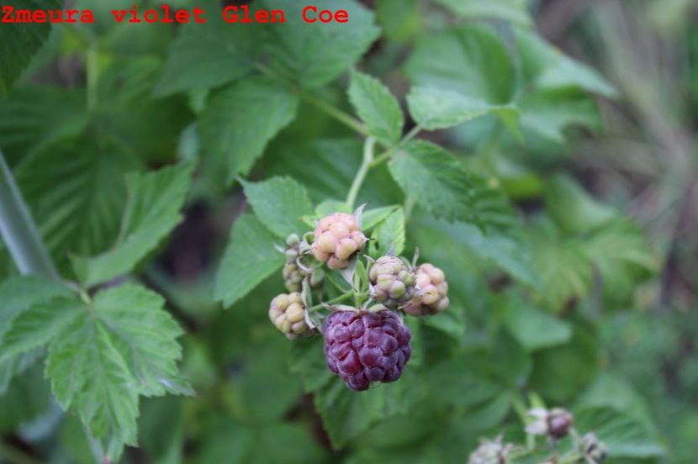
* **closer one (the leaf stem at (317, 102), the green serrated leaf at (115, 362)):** the green serrated leaf
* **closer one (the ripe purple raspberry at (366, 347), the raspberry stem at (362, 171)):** the ripe purple raspberry
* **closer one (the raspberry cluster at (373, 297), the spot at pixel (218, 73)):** the raspberry cluster at (373, 297)
